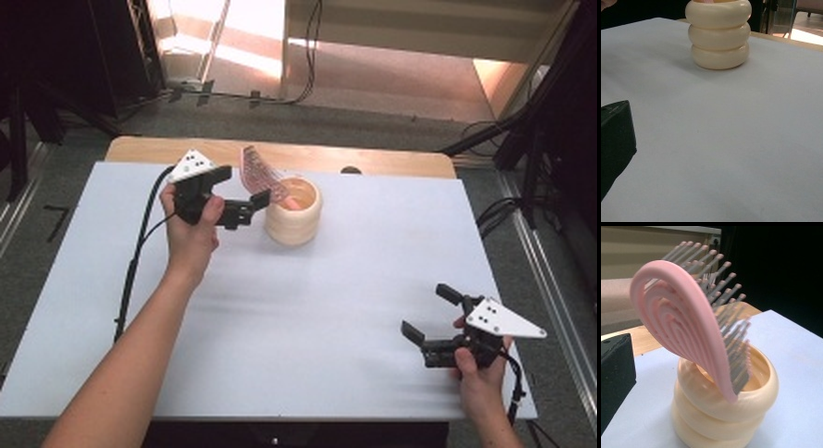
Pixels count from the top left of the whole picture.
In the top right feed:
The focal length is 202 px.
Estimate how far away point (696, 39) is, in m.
0.312
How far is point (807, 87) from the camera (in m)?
0.280
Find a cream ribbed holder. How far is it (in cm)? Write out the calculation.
Position in the image: (719, 35)
Opposite edges: (688, 35), (749, 35)
Size in pixels = 749 - 688 = 61 px
True size: about 9.7 cm
Depth = focal length * true size / size in pixels = 202 * 9.7 / 61 = 32.1 cm
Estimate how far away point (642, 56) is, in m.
0.394
